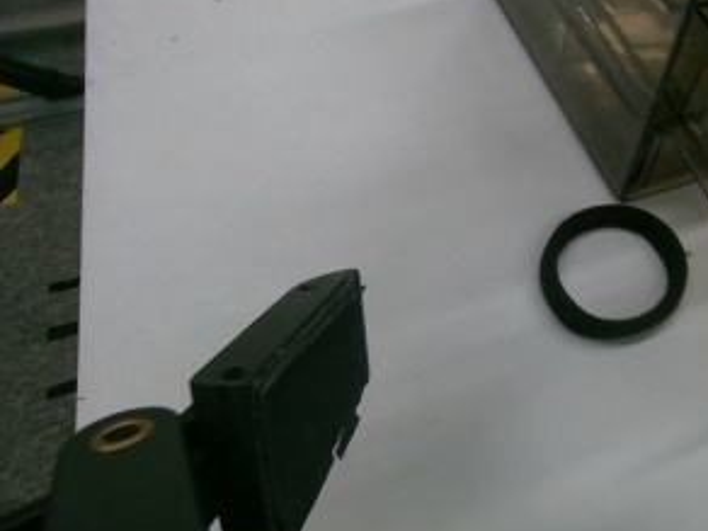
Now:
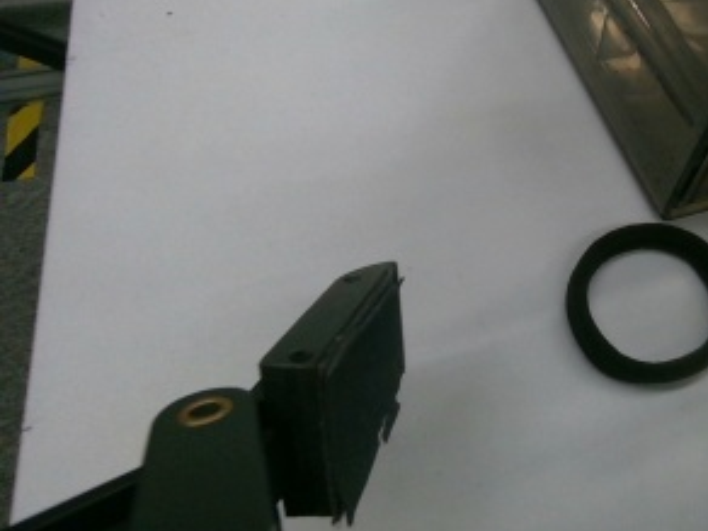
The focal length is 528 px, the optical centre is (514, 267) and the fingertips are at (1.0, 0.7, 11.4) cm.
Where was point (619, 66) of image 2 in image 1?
[578, 72]
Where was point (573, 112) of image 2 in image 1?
[541, 113]
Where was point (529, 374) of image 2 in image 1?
[510, 337]
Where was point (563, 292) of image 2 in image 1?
[536, 267]
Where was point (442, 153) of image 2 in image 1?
[424, 154]
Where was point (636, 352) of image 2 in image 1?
[602, 312]
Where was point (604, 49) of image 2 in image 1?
[566, 58]
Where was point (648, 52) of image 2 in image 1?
[600, 58]
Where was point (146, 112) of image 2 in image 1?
[160, 127]
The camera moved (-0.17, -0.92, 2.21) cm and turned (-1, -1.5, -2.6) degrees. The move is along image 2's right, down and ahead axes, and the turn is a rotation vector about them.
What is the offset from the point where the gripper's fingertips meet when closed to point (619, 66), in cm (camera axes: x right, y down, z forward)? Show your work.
Same point in image 1: (578, 72)
Lens distortion: small, but the parallax is too slight for a reliable depth
Depth: about 15.4 cm
Right of the camera = (x - centre x) * depth / focal length = (619 - 514) * 15.4 / 528 = 3.1 cm
Down from the camera = (y - centre y) * depth / focal length = (66 - 267) * 15.4 / 528 = -5.9 cm
Offset = (right, down, depth) - fingertips = (3.1, -5.9, 15.4) - (1.0, 0.7, 11.4) = (2.1, -6.6, 4.0) cm
Between the fingers? no
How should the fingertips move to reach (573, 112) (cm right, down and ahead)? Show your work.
Same point in image 1: (541, 113)
Lens distortion: small
Without the rotation = (541, 113) rotated by (1, 1.5, 2.6) degrees = (562, 104)
Shift in x = 562 - 573 = -11 px
Pixels from centre = 562 - 514 = 48 px
Depth = (focal length * move right - pixels from centre * move ahead) / shift = (528 * (-0.17) - 48 * 2.21) / (-11) = (-89.76 - 106.08) / (-11) = -195.84 / (-11) = 17.8 cm
Right of the camera = (x - centre x) * depth / focal length = (573 - 514) * 17.8 / 528 = 2.0 cm
Down from the camera = (y - centre y) * depth / focal length = (112 - 267) * 17.8 / 528 = -5.2 cm
Offset = (right, down, depth) - fingertips = (2.0, -5.2, 17.8) - (1.0, 0.7, 11.4) = (1.0, -5.9, 6.4) cm
Between the fingers? no
